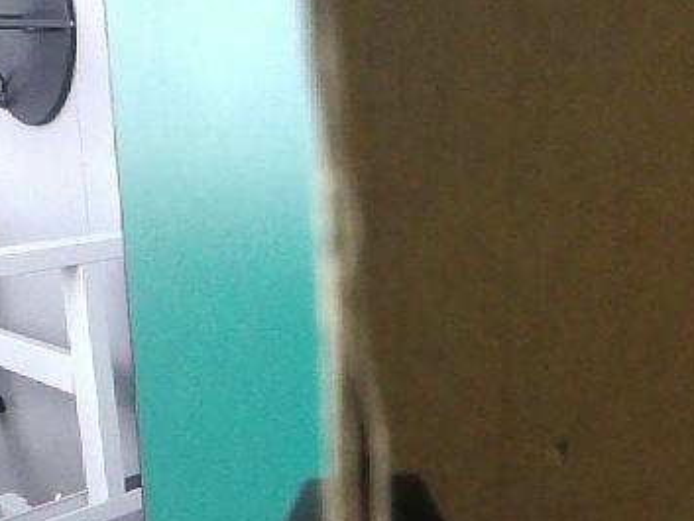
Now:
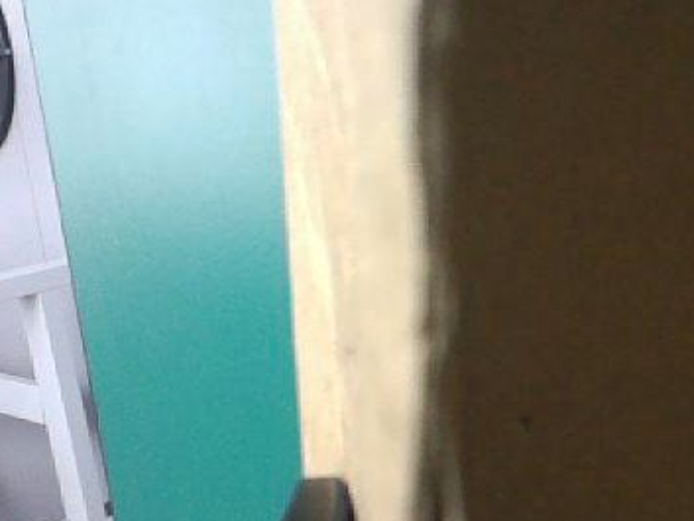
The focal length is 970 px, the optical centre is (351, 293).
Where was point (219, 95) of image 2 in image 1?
[290, 90]
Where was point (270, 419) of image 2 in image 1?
[308, 417]
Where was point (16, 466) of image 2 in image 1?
[41, 433]
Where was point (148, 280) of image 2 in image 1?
[199, 266]
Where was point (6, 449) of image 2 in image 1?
[33, 414]
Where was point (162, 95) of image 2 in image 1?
[232, 85]
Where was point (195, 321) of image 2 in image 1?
[243, 312]
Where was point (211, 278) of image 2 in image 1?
[263, 271]
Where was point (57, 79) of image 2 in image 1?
[129, 60]
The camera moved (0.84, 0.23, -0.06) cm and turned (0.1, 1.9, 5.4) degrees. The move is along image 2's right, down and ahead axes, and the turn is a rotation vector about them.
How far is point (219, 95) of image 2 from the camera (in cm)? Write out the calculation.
In image 1: (290, 90)
Lens distortion: small
Corrected for the turn = (290, 90) rotated by (-0.1, -1.9, -5.4) degrees = (239, 99)
Shift in x = 239 − 219 = 20 px
Pixels from centre = 239 − 351 = -112 px
Depth = (focal length × move right − pixels from centre × move ahead) ÷ shift = (970 × 0.84 − (-112) × (-0.06)) ÷ 20 = (814.8 − 6.72) ÷ 20 = 808.08 ÷ 20 = 40.4 cm
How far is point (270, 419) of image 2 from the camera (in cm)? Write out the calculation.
In image 1: (308, 417)
Lens distortion: small
Corrected for the turn = (308, 417) rotated by (-0.1, -1.9, -5.4) degrees = (288, 424)
Shift in x = 288 − 270 = 18 px
Pixels from centre = 288 − 351 = -63 px
Depth = (focal length × move right − pixels from centre × move ahead) ÷ shift = (970 × 0.84 − (-63) × (-0.06)) ÷ 18 = (814.8 − 3.78) ÷ 18 = 811.02 ÷ 18 = 45.1 cm
